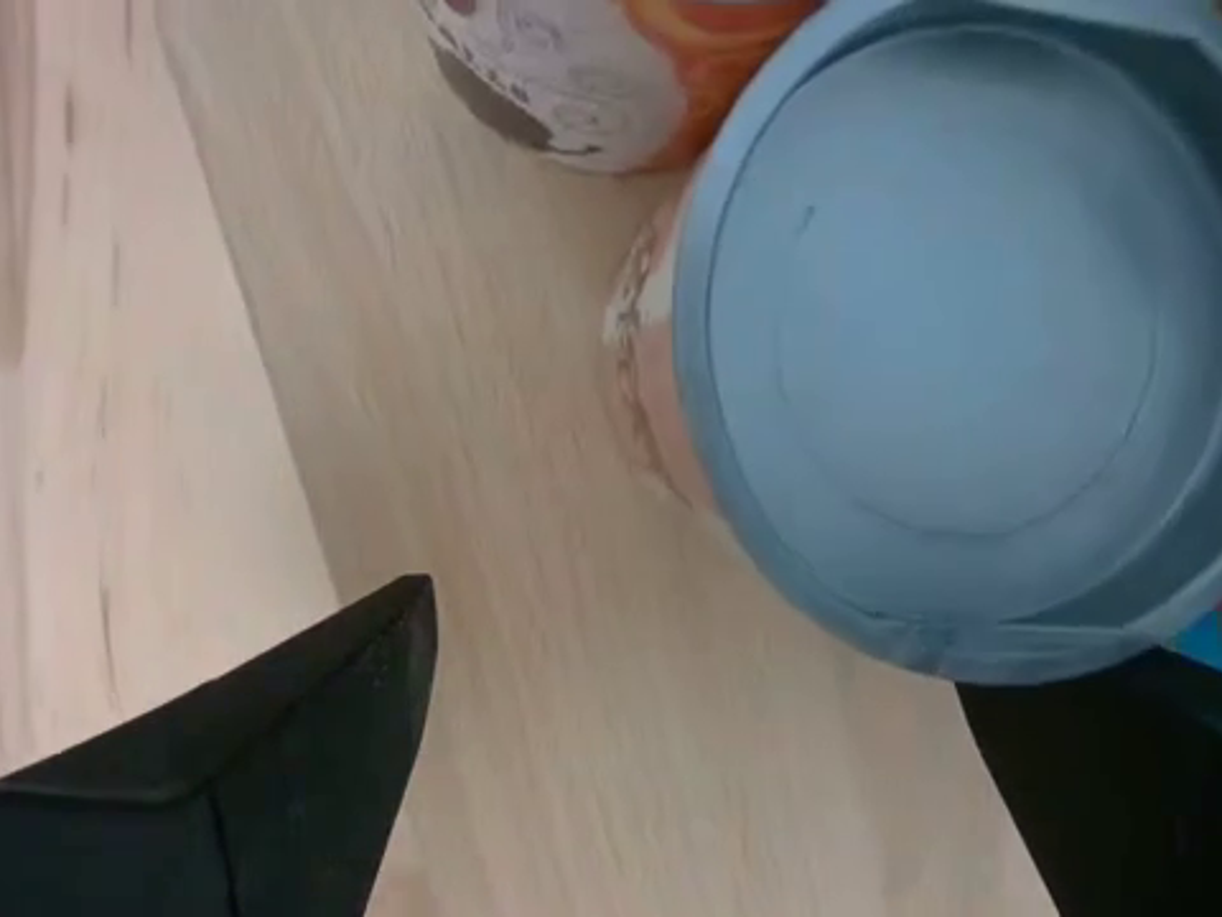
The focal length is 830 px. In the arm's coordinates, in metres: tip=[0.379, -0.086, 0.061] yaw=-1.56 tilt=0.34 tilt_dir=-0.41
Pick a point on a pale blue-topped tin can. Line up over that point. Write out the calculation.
Pale blue-topped tin can: at (1001, 334)
Going straight down, the gripper lands at: (631, 535)
Offset right in the picture ≈ 0.023 m
Offset up in the picture ≈ 0.033 m
Picture right, in the arm's axes = (cos(yaw), sin(yaw)) = (cos(-1.56), sin(-1.56)) = (0.011, -1.000)
Picture up, in the arm's axes = (-sin(yaw), cos(yaw)) = (1.000, 0.011)
Move = offset right × picture right + offset up × picture up = 0.023 × (0.011, -1.000) + 0.033 × (1.000, 0.011) = (0.033, -0.023) m
Goal = tip + move = (0.379, -0.086) + (0.033, -0.023) = (0.412, -0.109) m
Distance to move = √(0.033² + (-0.023)²) = 0.040 m
Lined up to begin with (within 0.02 m)? 0.040 ≥ 0.02, so no
